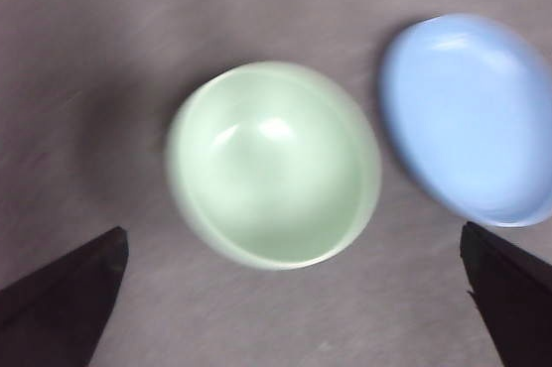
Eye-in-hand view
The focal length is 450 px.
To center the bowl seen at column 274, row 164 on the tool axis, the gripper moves 2cm left and 8cm down.
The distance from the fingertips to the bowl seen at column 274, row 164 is 22cm.
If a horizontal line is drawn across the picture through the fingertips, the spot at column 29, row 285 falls below it.
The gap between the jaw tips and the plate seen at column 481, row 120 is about 34cm.
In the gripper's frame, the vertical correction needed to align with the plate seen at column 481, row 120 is 7cm down.
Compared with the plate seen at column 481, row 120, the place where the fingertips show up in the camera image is lower.
